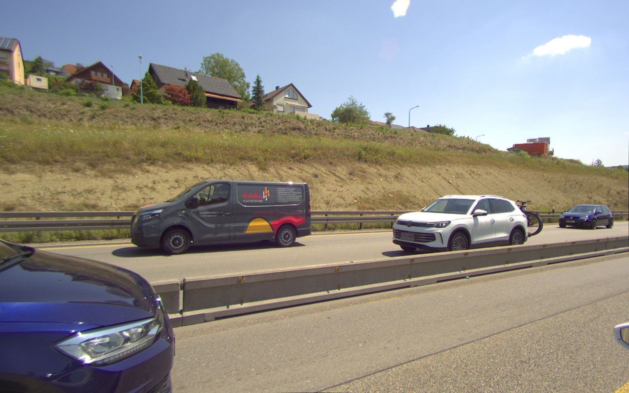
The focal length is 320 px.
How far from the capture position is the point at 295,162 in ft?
75.0

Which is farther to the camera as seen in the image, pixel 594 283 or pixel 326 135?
pixel 326 135

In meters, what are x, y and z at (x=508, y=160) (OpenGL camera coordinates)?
(25.46, 4.85, -42.94)

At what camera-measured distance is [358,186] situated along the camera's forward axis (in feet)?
74.9

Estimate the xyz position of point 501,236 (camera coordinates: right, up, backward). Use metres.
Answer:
(5.28, -1.05, -9.25)

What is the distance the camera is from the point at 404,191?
2465cm

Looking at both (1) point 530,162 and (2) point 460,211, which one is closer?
(2) point 460,211

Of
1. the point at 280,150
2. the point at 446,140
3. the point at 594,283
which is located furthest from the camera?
the point at 446,140

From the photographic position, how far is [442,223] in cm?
844

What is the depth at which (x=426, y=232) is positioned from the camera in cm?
880

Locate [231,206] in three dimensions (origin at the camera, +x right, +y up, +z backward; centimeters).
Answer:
(-236, -20, -890)

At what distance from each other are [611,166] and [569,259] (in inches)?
3040

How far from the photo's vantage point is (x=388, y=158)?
2954cm

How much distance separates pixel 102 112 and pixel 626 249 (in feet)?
125

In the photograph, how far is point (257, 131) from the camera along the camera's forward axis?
36074 mm

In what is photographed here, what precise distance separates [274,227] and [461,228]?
516cm

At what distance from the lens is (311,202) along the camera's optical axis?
403 inches

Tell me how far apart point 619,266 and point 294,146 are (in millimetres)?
19993

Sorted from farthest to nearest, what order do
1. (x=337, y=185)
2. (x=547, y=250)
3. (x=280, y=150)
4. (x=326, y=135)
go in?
(x=326, y=135)
(x=280, y=150)
(x=337, y=185)
(x=547, y=250)

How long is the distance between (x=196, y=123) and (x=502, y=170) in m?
35.6

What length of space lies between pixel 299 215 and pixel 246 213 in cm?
172

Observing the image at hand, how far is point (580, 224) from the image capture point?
1996cm

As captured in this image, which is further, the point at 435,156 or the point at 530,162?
the point at 530,162
